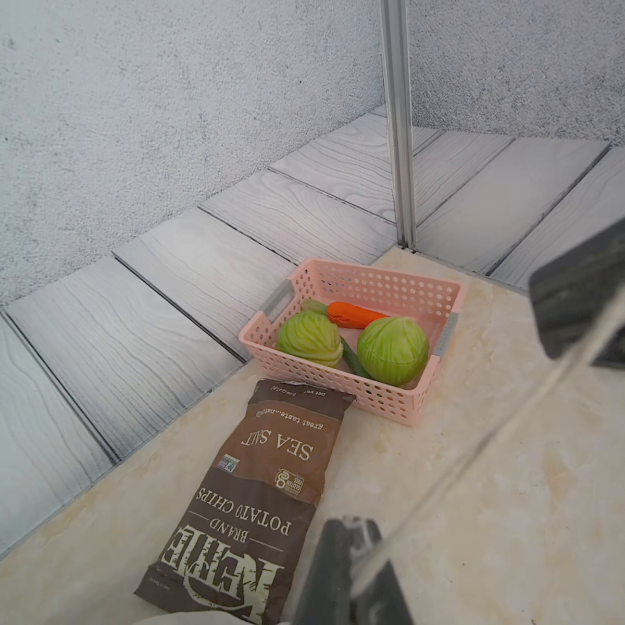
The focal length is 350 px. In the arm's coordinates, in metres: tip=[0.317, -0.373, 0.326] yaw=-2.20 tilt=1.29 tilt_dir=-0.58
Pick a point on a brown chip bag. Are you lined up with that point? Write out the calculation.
Brown chip bag: pixel (254, 502)
Where the gripper would land, going straight down: below the image
Gap right in the image ≈ -0.137 m
Gap up in the image ≈ 0.120 m
Image right, in the arm's axes = (cos(yaw), sin(yaw)) = (cos(-2.20), sin(-2.20)) = (-0.589, -0.808)
Image up, in the arm's axes = (-sin(yaw), cos(yaw)) = (0.808, -0.589)
Move = gap right · image right + gap up · image up = -0.137 · (-0.589, -0.808) + 0.120 · (0.808, -0.589) = (0.178, 0.040) m
New position = tip + move = (0.317, -0.373) + (0.178, 0.040) = (0.495, -0.333) m
Distance to move = √(0.178² + 0.040²) = 0.182 m
Lined up (within 0.02 m)? 0.182 ≥ 0.02, so no
